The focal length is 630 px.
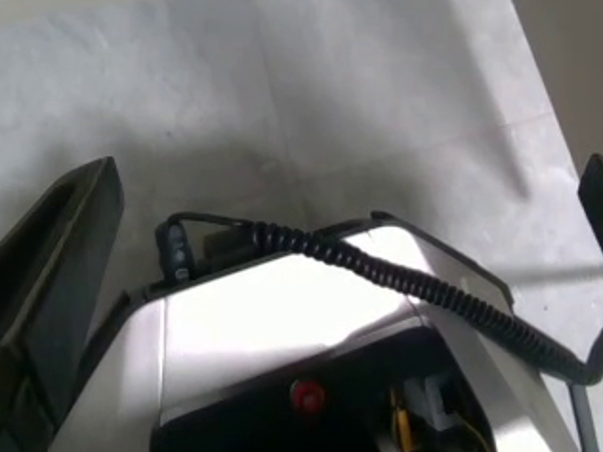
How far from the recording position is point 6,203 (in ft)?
2.184

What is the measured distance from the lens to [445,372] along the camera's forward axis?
1.891 feet

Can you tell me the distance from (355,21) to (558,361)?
0.461 metres

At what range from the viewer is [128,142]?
699 millimetres

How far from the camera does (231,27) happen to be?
72.4cm

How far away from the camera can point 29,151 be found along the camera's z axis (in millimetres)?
667

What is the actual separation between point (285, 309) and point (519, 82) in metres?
0.528

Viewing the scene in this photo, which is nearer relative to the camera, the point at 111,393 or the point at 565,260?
the point at 111,393

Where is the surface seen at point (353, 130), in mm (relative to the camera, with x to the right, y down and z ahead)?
(67, -121, 780)

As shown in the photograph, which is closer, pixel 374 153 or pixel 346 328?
pixel 346 328

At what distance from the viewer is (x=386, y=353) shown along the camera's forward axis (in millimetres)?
552

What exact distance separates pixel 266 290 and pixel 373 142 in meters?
0.345

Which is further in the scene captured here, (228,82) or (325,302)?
(228,82)

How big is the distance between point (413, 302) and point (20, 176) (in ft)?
1.428

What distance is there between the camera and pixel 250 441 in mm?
523

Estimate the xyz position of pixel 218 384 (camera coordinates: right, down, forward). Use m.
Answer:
(-0.067, 0.128, 0.508)

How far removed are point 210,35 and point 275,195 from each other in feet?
0.666

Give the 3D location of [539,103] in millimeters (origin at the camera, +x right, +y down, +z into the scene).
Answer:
(332, -171, 855)

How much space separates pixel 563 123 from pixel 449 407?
370 millimetres

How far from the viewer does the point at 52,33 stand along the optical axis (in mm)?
663

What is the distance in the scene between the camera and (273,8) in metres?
0.738
